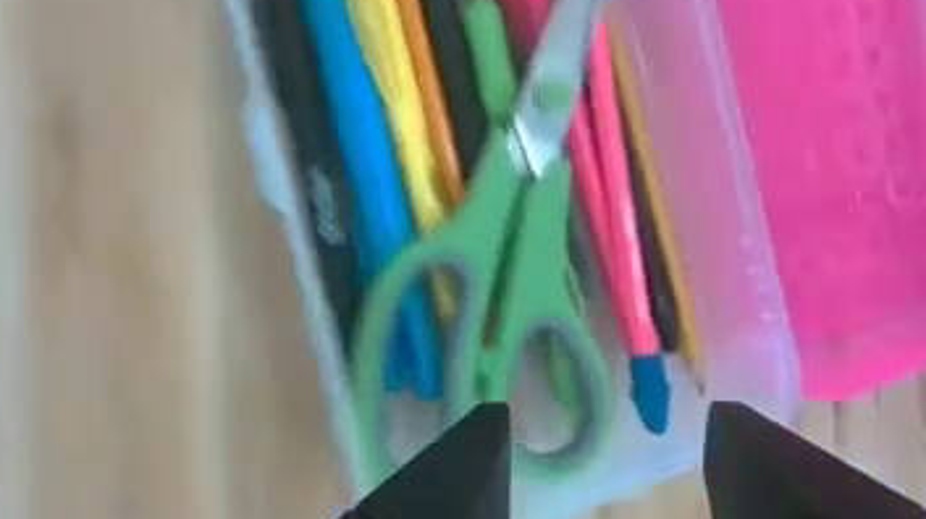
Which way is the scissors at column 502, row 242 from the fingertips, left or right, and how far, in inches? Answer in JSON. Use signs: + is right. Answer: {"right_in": -0.7}
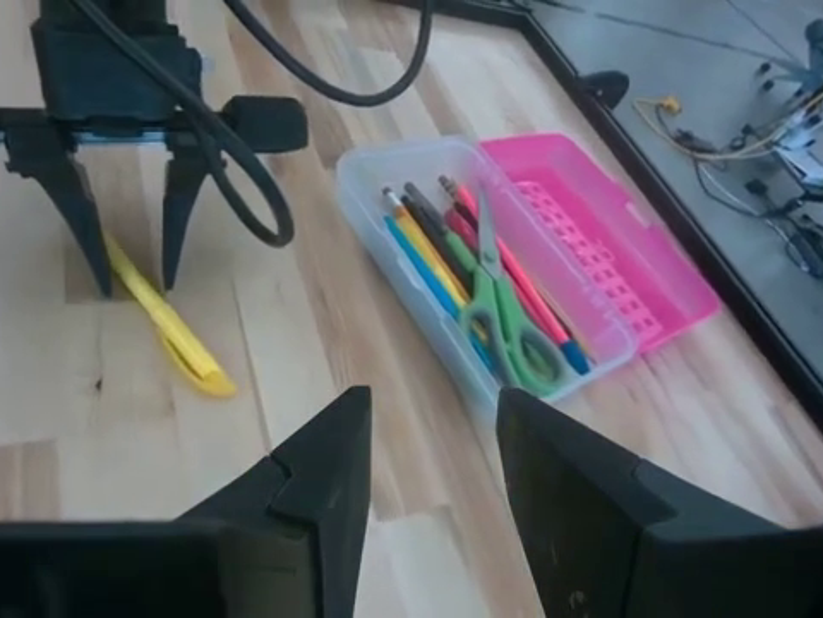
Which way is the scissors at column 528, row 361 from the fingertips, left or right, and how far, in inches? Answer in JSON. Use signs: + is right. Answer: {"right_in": 3.3}
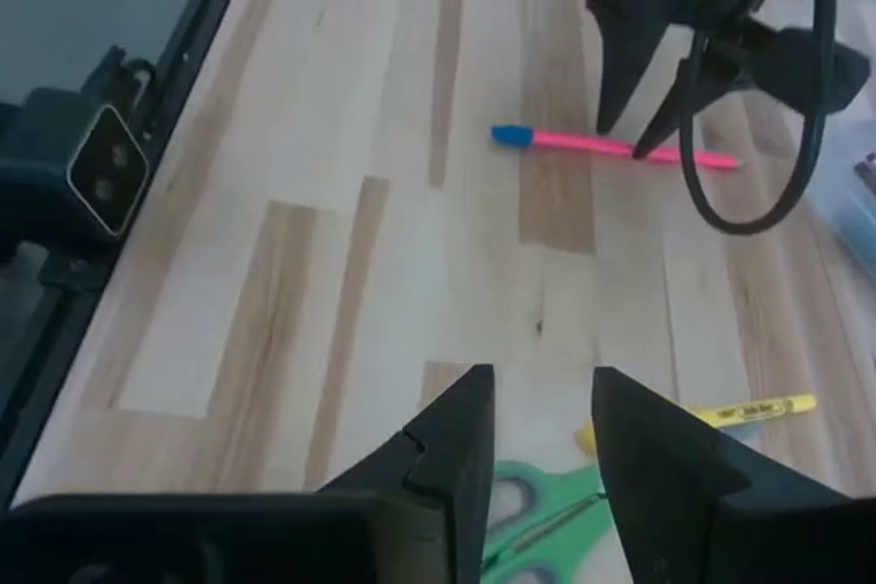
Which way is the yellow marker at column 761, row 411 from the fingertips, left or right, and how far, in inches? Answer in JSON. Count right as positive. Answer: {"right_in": 5.2}
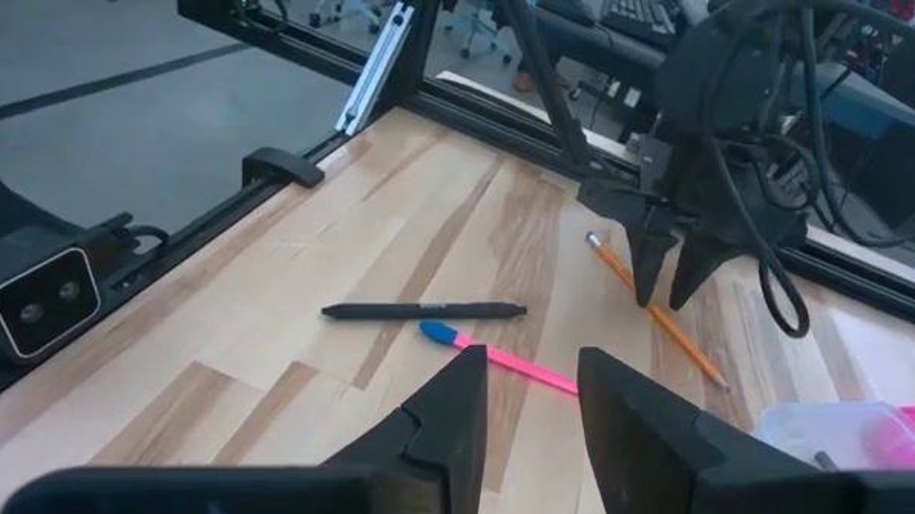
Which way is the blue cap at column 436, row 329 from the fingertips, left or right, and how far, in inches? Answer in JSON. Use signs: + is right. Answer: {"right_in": -1.7}
